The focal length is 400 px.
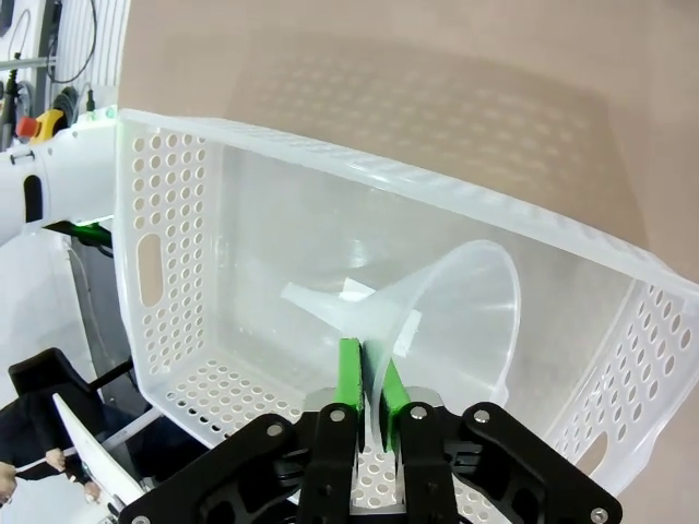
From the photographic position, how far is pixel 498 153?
173mm

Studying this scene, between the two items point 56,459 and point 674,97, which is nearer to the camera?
point 674,97

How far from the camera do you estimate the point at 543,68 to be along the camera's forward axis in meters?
0.15

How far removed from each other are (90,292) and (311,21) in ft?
7.55

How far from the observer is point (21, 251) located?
1.85 metres

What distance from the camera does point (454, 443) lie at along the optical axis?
0.10 meters

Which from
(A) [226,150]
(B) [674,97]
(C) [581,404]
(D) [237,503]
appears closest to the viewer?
(D) [237,503]

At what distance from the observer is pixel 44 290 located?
81.49 inches

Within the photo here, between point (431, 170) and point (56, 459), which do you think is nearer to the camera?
point (431, 170)

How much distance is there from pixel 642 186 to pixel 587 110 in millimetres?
43

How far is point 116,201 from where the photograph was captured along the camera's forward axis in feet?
0.66

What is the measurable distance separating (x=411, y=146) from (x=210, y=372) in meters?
0.23

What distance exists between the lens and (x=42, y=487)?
204.6 centimetres

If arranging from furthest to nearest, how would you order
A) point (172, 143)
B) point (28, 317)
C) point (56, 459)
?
point (28, 317) > point (56, 459) > point (172, 143)

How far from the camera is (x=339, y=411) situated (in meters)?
0.11

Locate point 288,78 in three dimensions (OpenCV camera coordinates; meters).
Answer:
(-0.036, -0.110, 0.209)

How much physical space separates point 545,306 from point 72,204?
52.3 centimetres

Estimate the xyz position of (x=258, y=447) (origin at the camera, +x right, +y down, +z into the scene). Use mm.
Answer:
(-25, 47, 96)

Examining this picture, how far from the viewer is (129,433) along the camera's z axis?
4.228ft

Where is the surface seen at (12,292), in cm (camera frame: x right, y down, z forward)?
(-213.5, 14.9, 184.3)

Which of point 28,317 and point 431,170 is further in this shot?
point 28,317

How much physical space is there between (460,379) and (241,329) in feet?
0.55

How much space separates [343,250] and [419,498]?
0.17 meters
